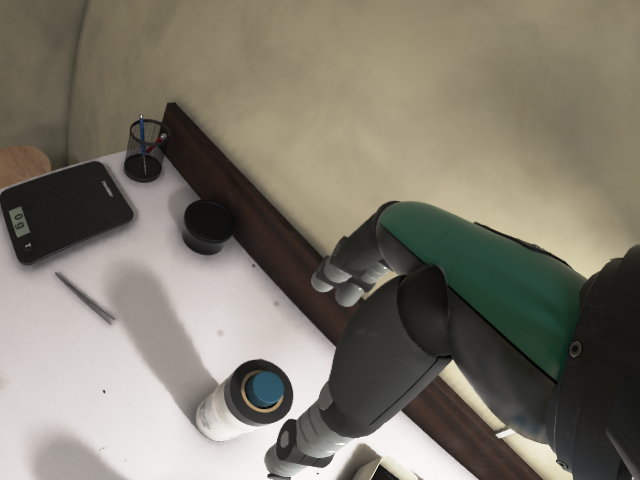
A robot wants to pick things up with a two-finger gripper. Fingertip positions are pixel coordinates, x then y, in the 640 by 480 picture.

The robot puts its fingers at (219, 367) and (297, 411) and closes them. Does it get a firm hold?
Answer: Yes

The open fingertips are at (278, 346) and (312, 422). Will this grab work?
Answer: No

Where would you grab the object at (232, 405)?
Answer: [[232, 359], [283, 430]]

